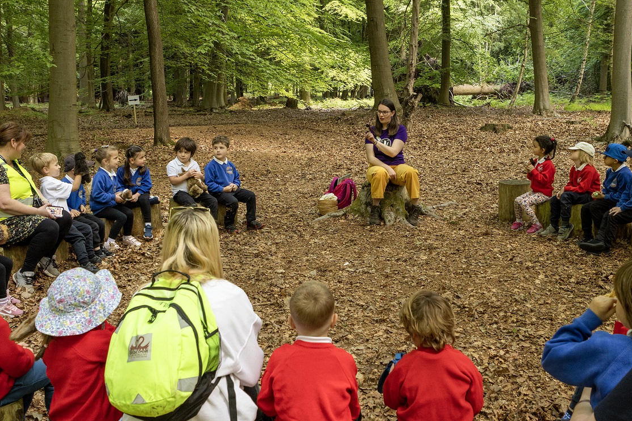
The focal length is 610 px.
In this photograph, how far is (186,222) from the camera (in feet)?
9.61

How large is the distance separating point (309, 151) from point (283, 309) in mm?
8143

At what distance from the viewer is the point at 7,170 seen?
5778 millimetres

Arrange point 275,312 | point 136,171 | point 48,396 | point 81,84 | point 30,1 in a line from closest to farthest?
1. point 48,396
2. point 275,312
3. point 136,171
4. point 30,1
5. point 81,84

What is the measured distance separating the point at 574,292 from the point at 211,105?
58.2 ft

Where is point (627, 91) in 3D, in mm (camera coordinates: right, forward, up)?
(6039, 11355, 2301)

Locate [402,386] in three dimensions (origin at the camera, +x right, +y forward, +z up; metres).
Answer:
(0.42, 2.86, -0.84)

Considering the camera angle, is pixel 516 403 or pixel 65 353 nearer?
pixel 65 353

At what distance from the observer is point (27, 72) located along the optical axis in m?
20.2

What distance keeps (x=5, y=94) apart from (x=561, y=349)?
30930 millimetres

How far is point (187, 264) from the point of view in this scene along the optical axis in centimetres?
285

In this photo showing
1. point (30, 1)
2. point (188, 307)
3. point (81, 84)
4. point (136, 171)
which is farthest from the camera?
point (81, 84)

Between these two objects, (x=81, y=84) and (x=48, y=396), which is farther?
(x=81, y=84)

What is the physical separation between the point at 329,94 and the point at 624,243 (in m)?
25.8

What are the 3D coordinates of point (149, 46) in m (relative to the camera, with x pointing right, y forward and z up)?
(-3.27, 12.53, 3.27)

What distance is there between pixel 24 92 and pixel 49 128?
52.2 ft

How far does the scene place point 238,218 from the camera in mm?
8593

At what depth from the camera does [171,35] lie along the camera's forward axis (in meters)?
14.6

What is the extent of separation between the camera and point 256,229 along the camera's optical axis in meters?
8.01

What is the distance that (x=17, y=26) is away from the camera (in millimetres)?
25238

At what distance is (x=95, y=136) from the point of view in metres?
14.2

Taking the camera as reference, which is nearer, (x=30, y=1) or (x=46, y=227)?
(x=46, y=227)

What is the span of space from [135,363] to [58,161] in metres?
7.81
